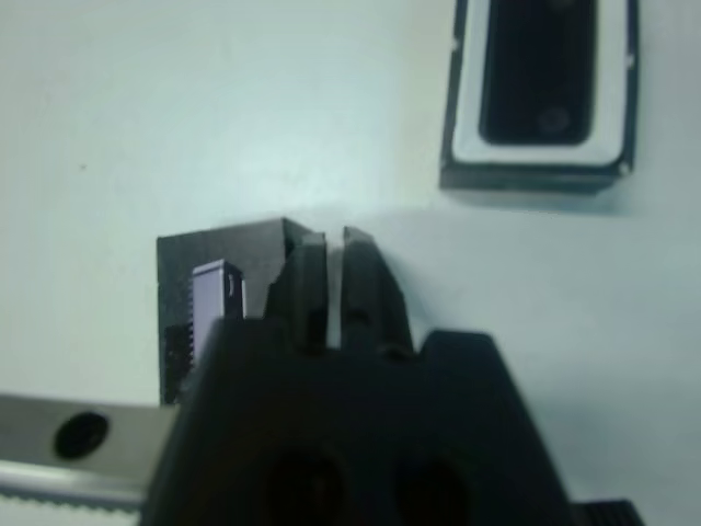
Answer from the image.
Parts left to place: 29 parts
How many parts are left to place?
29 parts
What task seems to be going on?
A gripper seems to be getting into place to handle a small part near a dark block.
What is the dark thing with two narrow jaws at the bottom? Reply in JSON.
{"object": "gripper"}
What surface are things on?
A plain, pale surface
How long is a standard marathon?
A standard marathon is about 42.2 kilometres long.
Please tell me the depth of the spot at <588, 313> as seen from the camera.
9.8 centimeters
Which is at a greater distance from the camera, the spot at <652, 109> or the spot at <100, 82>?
the spot at <100, 82>
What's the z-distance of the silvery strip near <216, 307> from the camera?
11.0 centimeters
